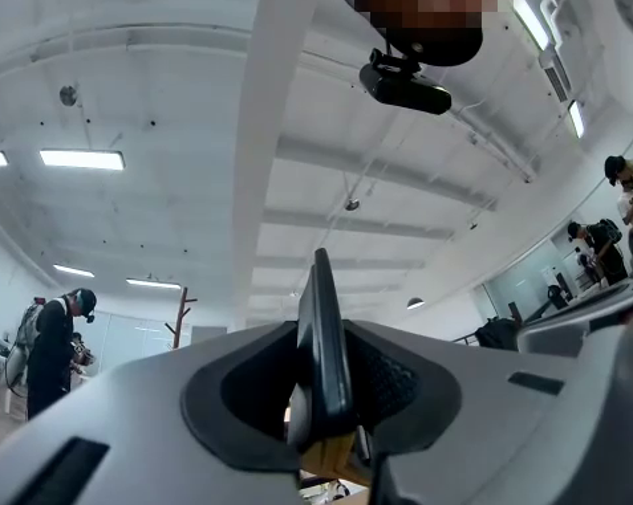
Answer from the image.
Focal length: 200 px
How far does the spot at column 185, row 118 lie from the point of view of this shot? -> About 185.8 cm.
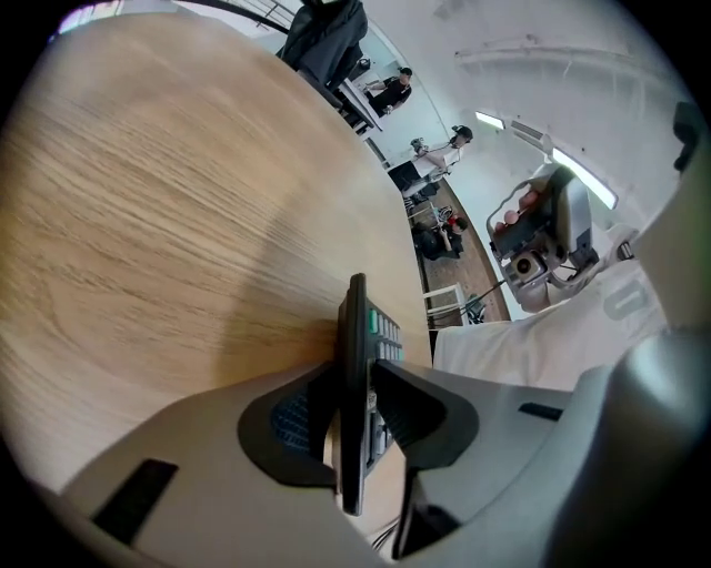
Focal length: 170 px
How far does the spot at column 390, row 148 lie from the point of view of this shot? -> About 393.3 cm.
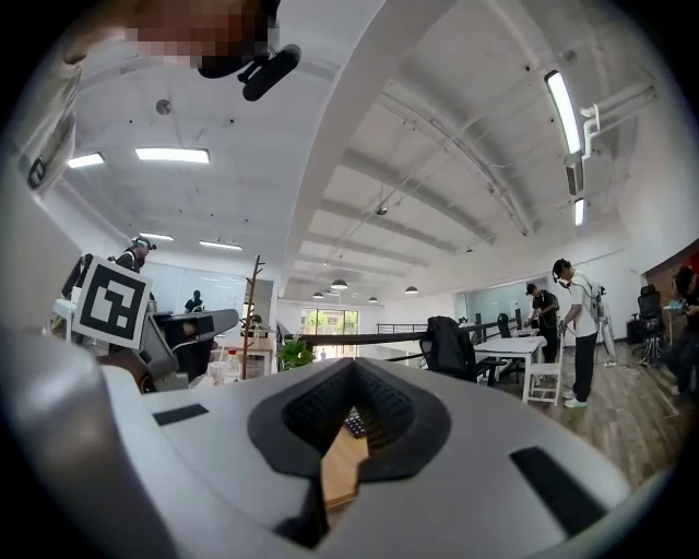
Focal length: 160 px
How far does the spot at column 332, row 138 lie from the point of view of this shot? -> About 82.4 cm.
